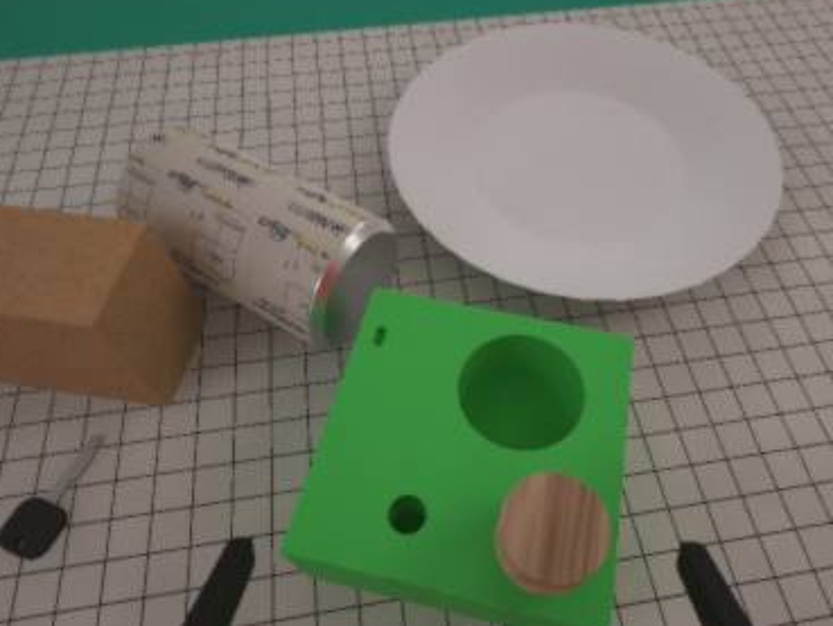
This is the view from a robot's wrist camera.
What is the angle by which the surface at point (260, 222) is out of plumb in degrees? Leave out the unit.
72
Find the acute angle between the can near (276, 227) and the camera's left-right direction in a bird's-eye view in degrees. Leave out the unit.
33
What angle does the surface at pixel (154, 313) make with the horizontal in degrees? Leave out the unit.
90
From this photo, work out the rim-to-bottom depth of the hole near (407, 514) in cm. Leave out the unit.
2
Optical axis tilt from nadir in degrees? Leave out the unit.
33
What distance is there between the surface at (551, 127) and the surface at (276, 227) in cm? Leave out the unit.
20
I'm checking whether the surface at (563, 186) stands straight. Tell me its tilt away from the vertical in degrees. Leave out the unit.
90
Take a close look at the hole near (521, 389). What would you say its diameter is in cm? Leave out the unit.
5
